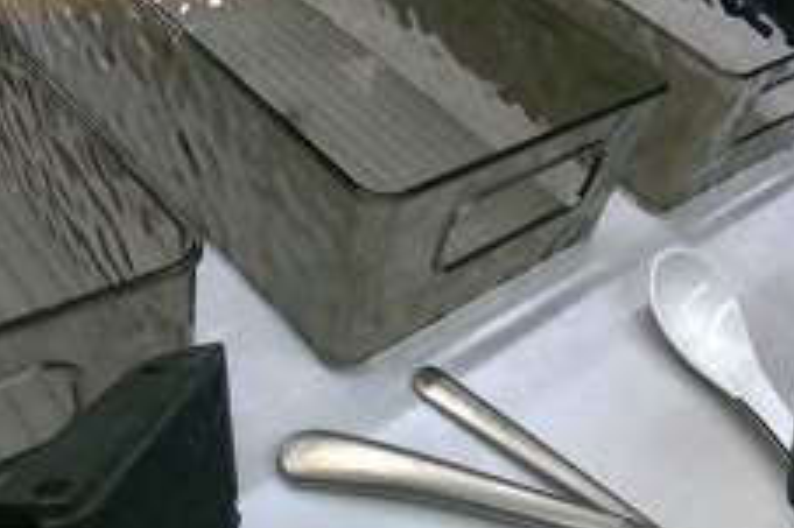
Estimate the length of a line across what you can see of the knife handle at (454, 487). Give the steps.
True span ≈ 11.0 cm
Endpoints: (280, 450), (629, 525)
Span in the image = √((629 − 280)² + (525 − 450)²) = 357 px
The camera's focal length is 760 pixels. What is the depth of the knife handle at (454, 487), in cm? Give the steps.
Distance from the camera = focal length × true span / span in the image = 760 × 11.0 / 357 = 23.4 cm
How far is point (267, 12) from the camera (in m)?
0.405
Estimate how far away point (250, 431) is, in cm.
23.5
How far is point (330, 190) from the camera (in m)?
0.210
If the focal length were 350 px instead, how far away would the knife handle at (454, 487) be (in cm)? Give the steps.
Distance from the camera = focal length × true span / span in the image = 350 × 11.0 / 357 = 10.8 cm
